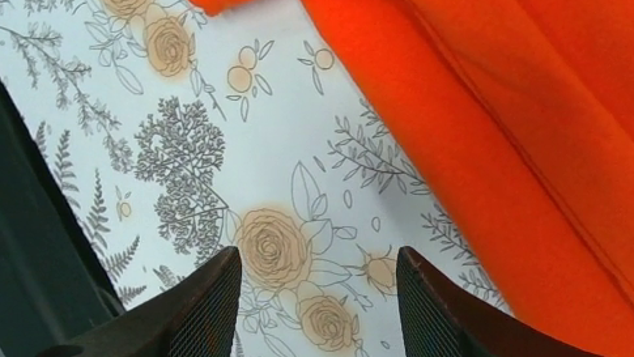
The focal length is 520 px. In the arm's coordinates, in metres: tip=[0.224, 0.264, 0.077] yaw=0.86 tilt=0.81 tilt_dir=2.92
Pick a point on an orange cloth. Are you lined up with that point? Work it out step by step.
Orange cloth: pixel (552, 16)
Where the gripper would land if lowered vertically: (390, 214)
Offset right in the picture ≈ 0.055 m
Offset up in the picture ≈ 0.072 m
Picture right, in the arm's axes = (cos(yaw), sin(yaw)) = (cos(0.86), sin(0.86)) = (0.652, 0.758)
Picture up, in the arm's axes = (-sin(yaw), cos(yaw)) = (-0.758, 0.652)
Move = offset right · picture right + offset up · picture up = 0.055 · (0.652, 0.758) + 0.072 · (-0.758, 0.652) = (-0.019, 0.089) m
Goal = tip + move = (0.224, 0.264) + (-0.019, 0.089) = (0.205, 0.353) m
Length of the move = √((-0.019)² + 0.089²) = 0.091 m
Lined up (within 0.02 m)? 0.091 ≥ 0.02, so no
